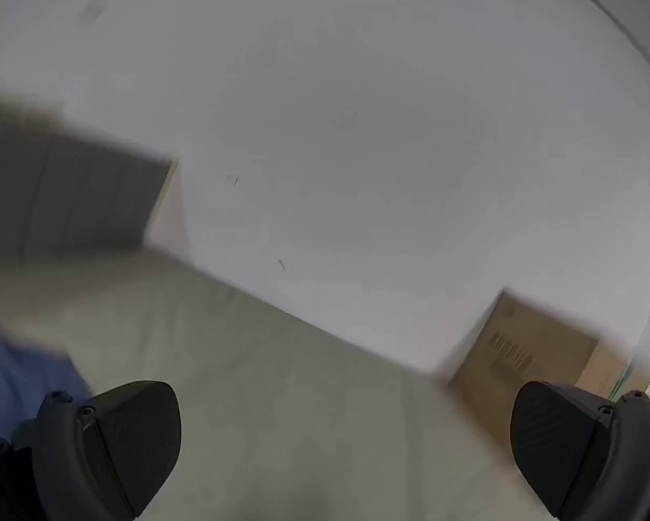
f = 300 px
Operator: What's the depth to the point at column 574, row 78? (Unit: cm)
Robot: Approximately 101.1 cm.
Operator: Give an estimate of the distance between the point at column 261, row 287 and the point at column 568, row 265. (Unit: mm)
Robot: It's about 1473 mm.
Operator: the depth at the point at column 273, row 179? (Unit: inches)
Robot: The depth is 44.6 in.
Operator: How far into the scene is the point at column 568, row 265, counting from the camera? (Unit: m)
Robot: Somewhere near 1.185 m.
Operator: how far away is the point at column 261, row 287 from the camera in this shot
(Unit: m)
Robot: 1.187 m or so.
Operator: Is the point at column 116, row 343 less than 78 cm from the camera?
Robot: yes
